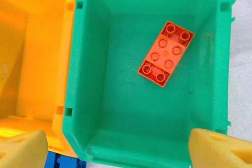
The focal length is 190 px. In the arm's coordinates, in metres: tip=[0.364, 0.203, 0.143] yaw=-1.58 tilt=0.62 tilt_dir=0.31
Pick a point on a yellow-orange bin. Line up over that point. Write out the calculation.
Yellow-orange bin: at (16, 49)
Where the gripper would land: (141, 113)
Error right in the image: about -0.159 m
Error up in the image: about 0.081 m
Image right, in the arm's axes = (cos(yaw), sin(yaw)) = (cos(-1.58), sin(-1.58)) = (-0.009, -1.000)
Image up, in the arm's axes = (-sin(yaw), cos(yaw)) = (1.000, -0.009)
Move = error right * image right + error up * image up = -0.159 * (-0.009, -1.000) + 0.081 * (1.000, -0.009) = (0.082, 0.158) m
Target = tip + move = (0.364, 0.203) + (0.082, 0.158) = (0.446, 0.361) m
Length of the move = sqrt(0.082^2 + 0.158^2) = 0.178 m
Lined up to begin with (within 0.02 m)? 0.178 >= 0.02, so no
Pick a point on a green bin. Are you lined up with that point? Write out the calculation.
Green bin: at (107, 111)
Where the gripper would land: (141, 113)
Error right in the image: about -0.039 m
Error up in the image: about 0.001 m
Image right, in the arm's axes = (cos(yaw), sin(yaw)) = (cos(-1.58), sin(-1.58)) = (-0.009, -1.000)
Image up, in the arm's axes = (-sin(yaw), cos(yaw)) = (1.000, -0.009)
Move = error right * image right + error up * image up = -0.039 * (-0.009, -1.000) + 0.001 * (1.000, -0.009) = (0.001, 0.039) m
Target = tip + move = (0.364, 0.203) + (0.001, 0.039) = (0.365, 0.242) m
Length of the move = sqrt(0.001^2 + 0.039^2) = 0.039 m
Lined up (within 0.02 m)? 0.039 >= 0.02, so no
